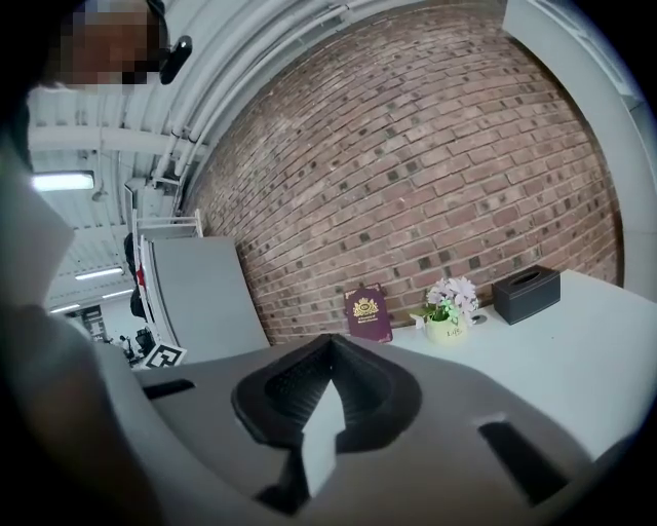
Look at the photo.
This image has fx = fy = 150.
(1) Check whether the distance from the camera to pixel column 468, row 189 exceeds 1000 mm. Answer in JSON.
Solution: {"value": false}
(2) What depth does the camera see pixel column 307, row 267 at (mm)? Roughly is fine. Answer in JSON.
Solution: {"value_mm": 762}
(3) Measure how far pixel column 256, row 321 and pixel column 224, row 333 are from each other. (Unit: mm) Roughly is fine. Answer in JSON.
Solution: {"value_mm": 217}
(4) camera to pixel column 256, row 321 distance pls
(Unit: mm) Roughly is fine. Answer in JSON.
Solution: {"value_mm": 896}
